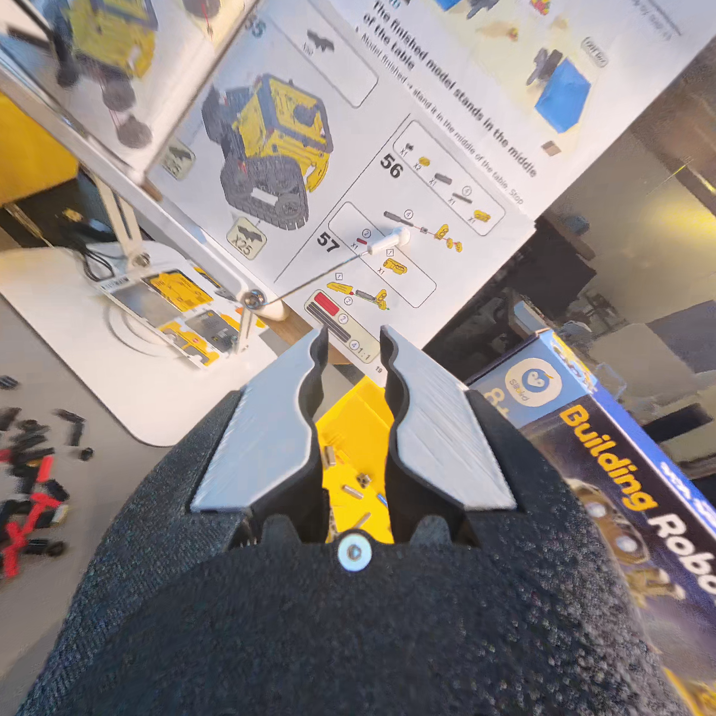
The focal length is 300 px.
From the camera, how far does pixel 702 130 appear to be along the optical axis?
2.57 metres

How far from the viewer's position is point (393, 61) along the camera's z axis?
156mm

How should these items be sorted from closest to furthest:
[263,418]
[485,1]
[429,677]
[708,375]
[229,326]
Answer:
[429,677] < [263,418] < [485,1] < [229,326] < [708,375]

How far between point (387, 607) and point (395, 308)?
14.8cm

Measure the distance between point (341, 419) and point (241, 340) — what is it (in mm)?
129

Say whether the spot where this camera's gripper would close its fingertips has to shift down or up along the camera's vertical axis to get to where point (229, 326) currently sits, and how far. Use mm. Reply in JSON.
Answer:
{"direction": "up", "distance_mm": 22}

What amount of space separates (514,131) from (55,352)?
1.168 feet

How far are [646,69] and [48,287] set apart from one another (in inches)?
17.26

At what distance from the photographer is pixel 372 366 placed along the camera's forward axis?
184 millimetres

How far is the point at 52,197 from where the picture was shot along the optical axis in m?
0.32

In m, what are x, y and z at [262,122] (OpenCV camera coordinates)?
(-0.051, -0.126, 0.161)

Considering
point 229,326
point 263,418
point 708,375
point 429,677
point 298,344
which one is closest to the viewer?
point 429,677

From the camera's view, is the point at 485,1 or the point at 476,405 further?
the point at 485,1

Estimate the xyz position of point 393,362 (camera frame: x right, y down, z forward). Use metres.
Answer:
(0.013, 0.002, 0.113)

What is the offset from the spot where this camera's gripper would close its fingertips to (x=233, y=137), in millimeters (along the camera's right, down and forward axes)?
(-67, -105, 10)

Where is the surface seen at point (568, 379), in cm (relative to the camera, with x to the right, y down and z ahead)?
(18.2, 1.9, 26.0)

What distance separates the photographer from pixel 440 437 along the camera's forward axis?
3.07 inches

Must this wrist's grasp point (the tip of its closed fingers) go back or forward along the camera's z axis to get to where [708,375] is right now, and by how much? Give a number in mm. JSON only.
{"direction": "forward", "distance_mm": 1079}

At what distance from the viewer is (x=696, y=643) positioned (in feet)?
0.74

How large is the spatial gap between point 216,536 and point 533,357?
290 mm

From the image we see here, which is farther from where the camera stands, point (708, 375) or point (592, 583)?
point (708, 375)

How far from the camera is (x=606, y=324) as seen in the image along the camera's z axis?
254.3 centimetres

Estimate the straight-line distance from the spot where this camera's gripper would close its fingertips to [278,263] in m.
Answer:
0.07

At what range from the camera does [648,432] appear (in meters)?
1.33

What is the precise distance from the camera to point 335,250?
172 mm

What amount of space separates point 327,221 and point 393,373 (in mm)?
110

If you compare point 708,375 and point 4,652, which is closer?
point 4,652
